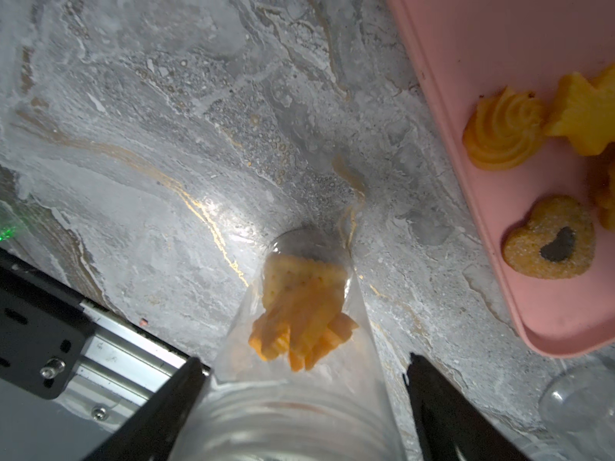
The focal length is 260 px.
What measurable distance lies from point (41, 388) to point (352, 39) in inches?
11.71

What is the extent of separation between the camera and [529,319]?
178 mm

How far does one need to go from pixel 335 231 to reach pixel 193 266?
0.317 ft

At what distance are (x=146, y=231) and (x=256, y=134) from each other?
0.303 feet

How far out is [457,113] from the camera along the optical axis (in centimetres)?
14.0

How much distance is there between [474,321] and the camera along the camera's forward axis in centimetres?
18.3

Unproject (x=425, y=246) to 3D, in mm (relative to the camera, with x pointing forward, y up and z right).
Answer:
(167, -9, 76)

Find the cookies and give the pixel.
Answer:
[303, 314]

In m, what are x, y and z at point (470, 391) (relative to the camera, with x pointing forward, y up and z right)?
(0.201, -0.116, 0.126)

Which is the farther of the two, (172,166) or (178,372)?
(172,166)

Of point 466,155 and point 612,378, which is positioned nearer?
point 466,155

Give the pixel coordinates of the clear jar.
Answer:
[303, 423]

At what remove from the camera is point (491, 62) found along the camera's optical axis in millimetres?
133

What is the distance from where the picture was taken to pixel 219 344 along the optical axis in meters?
0.190

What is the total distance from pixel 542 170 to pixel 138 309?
0.890 ft

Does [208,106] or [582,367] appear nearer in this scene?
[208,106]

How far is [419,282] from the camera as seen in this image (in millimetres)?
174

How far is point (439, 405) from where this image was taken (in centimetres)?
7.6

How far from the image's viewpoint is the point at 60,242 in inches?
6.65
